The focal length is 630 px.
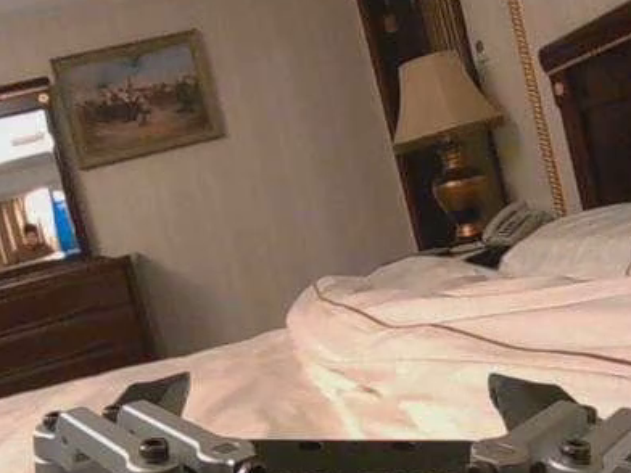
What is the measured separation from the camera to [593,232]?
141.3 cm

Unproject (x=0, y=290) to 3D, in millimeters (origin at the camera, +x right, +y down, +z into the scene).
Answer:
(-1394, 240, 2767)

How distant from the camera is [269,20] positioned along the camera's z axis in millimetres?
3471

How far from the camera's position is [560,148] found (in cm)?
205.8

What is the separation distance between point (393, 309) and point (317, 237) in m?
2.646

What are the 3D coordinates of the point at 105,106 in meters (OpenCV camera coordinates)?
(-1.101, -0.680, 3.294)

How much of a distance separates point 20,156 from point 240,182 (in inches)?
44.51

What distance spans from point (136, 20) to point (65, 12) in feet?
1.174

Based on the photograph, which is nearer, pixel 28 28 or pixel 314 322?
pixel 314 322

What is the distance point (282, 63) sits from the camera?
3.486m

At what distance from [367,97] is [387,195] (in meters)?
0.567

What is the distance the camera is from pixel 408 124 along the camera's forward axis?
7.586ft

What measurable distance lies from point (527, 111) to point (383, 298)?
1484 mm

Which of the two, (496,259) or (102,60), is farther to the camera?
(102,60)

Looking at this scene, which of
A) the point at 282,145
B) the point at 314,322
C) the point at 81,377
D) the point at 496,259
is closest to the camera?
the point at 314,322

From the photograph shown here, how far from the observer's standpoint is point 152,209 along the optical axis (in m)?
3.348

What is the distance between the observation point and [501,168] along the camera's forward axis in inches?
97.63

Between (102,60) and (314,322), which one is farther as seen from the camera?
(102,60)

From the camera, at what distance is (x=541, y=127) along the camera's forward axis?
2.134 metres

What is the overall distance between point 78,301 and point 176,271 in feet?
2.112

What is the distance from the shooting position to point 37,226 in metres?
3.208

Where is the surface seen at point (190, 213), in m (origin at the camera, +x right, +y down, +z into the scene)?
(-0.670, -0.125, 3.388)

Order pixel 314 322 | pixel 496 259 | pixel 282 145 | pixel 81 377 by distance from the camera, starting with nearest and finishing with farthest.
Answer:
pixel 314 322 < pixel 496 259 < pixel 81 377 < pixel 282 145
